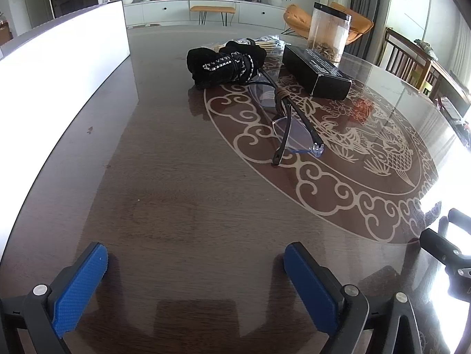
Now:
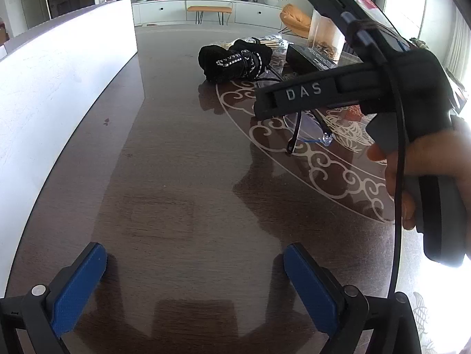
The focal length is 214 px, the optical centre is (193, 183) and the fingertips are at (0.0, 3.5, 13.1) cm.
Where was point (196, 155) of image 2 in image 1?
[173, 167]
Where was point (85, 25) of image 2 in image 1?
[77, 28]
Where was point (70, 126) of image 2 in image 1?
[54, 136]
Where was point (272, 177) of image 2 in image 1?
[254, 192]
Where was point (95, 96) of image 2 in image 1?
[82, 103]
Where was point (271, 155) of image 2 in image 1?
[255, 167]
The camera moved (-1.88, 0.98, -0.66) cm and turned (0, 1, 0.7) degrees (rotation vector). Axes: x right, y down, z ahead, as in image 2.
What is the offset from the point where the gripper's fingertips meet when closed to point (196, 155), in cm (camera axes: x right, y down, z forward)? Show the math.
In image 1: (173, 167)
Lens distortion: small
Corrected for the turn = (173, 167) rotated by (0, -1, -0.7) degrees = (169, 167)
Shift in x = 169 − 196 = -27 px
Pixels from centre = 169 − 193 = -24 px
Depth = (focal length × move right − pixels from centre × move ahead) ÷ shift = (214 × (-1.88) − (-24) × (-0.66)) ÷ (-27) = (-402.32 − 15.84) ÷ (-27) = -418.16 ÷ (-27) = 15.5 cm
Right of the camera = (x − centre x) × depth ÷ focal length = (196 − 193) × 15.5 ÷ 214 = 0.2 cm
Down from the camera = (y − centre y) × depth ÷ focal length = (155 − 183) × 15.5 ÷ 214 = -2.0 cm
From the fingertips = (right, down, depth) − fingertips = (0.2, -2.0, 15.5) − (0.0, 3.5, 13.1) = (0.2, -5.5, 2.4) cm
Between the fingers? no
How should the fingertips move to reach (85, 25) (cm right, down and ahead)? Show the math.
In image 1: (77, 28)
Lens distortion: too large to triangulate
Depth by eye ≈ 14.2 cm
Right of the camera ≈ -10.3 cm
Down from the camera ≈ -15.0 cm
From the fingertips = (right, down, depth) − fingertips = (-10.3, -15.0, 14.2) − (0.0, 3.5, 13.1) = (-10.3, -18.5, 1.1) cm
Between the fingers? no
